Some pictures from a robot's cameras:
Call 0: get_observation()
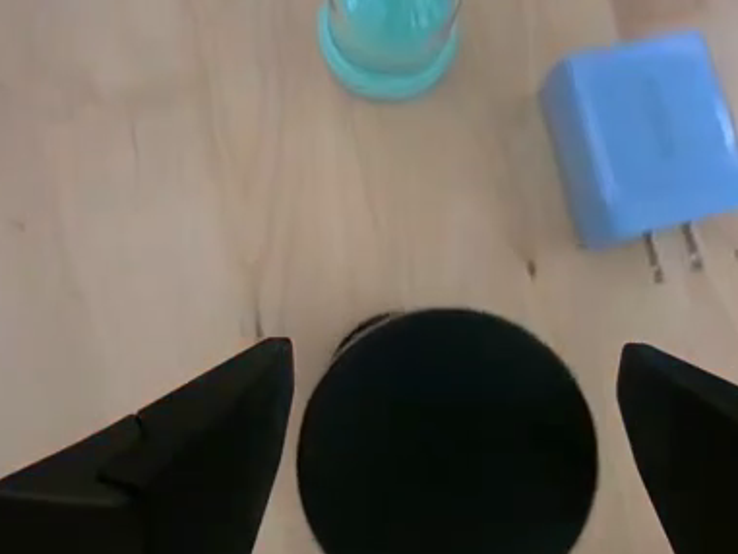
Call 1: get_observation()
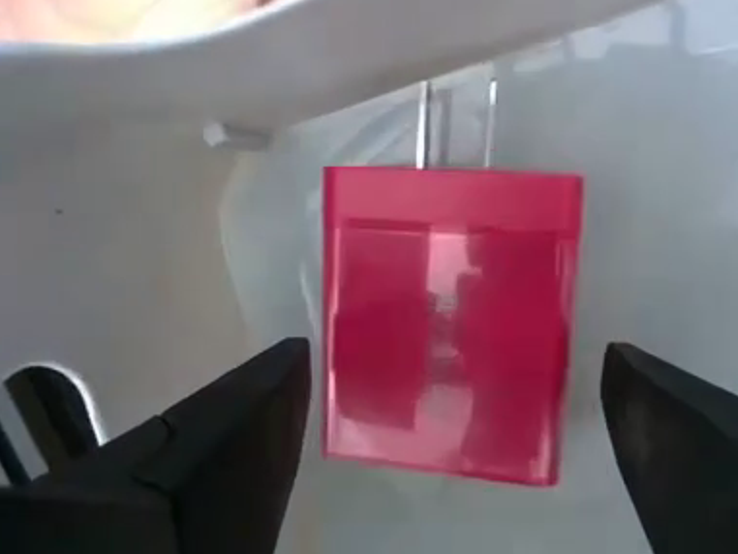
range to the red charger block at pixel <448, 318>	107 millimeters
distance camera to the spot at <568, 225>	100 millimeters
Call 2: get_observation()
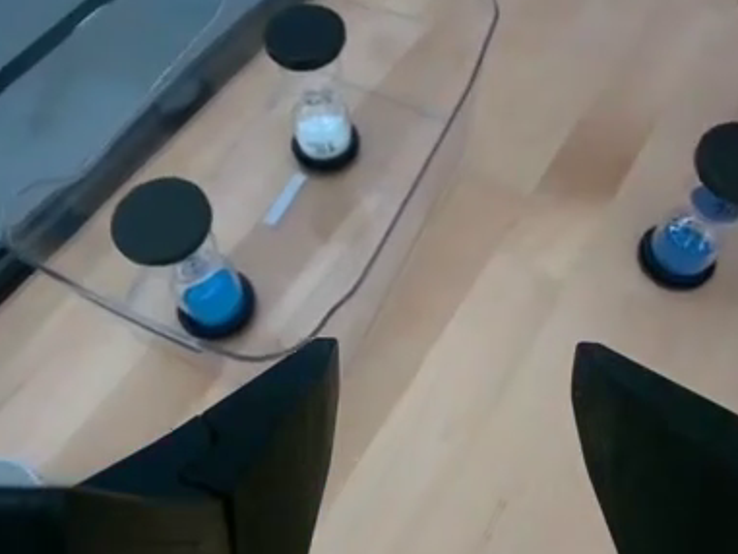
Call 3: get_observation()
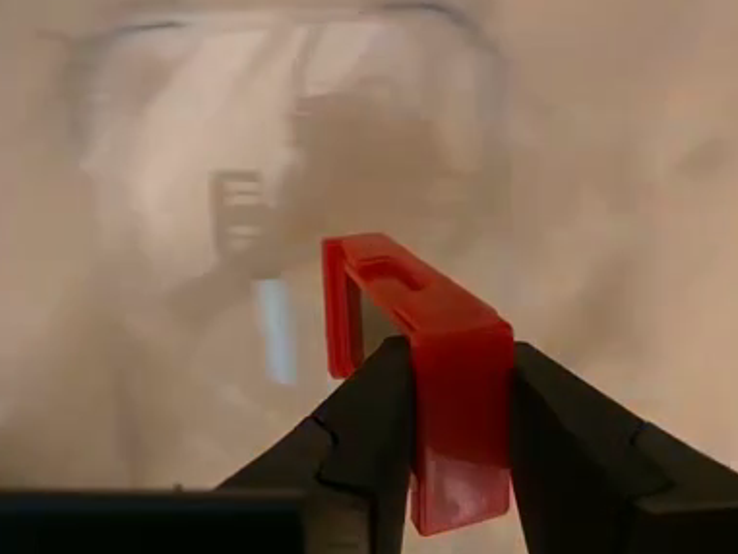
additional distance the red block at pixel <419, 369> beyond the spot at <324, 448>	22 millimeters
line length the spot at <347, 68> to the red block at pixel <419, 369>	150 millimeters
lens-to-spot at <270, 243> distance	224 millimeters
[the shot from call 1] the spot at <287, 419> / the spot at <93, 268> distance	44 millimeters
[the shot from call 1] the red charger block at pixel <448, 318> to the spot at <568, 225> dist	25 millimeters
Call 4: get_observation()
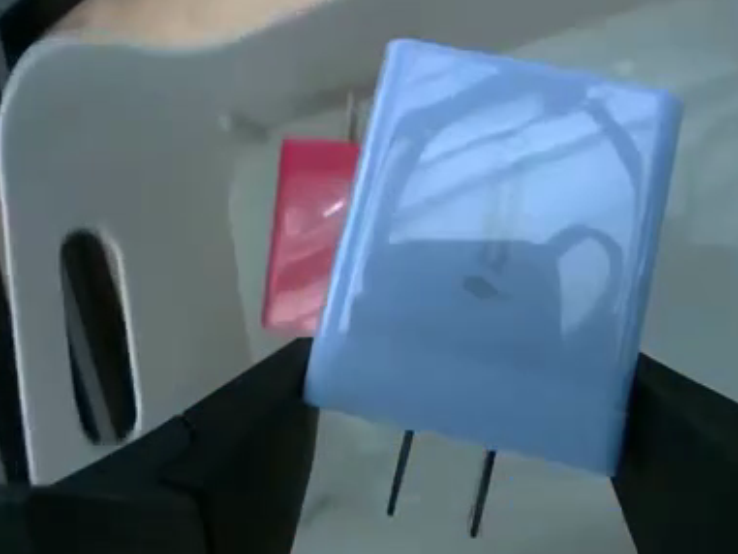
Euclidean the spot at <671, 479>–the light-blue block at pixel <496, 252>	37 millimeters
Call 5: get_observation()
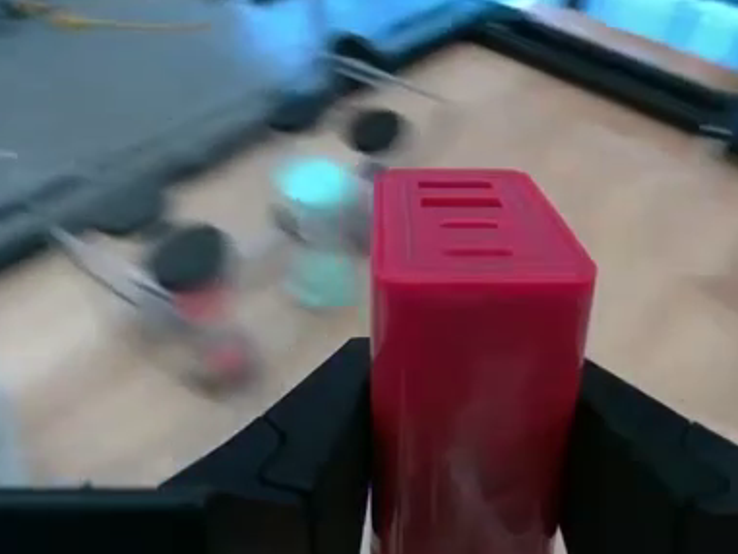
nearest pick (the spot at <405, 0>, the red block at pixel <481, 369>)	the red block at pixel <481, 369>
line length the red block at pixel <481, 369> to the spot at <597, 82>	668 millimeters
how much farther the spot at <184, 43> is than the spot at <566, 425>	2457 millimeters
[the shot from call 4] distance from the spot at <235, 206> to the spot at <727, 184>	152 millimeters
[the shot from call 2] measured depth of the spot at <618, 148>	421 millimeters
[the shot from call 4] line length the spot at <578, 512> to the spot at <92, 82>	173 millimeters
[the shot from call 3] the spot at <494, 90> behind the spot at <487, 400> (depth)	125 millimeters
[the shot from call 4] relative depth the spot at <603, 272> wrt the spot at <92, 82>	-72 millimeters
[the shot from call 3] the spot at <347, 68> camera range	213 millimeters
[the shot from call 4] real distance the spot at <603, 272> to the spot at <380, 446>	126 millimeters
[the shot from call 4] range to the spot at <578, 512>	174 millimeters
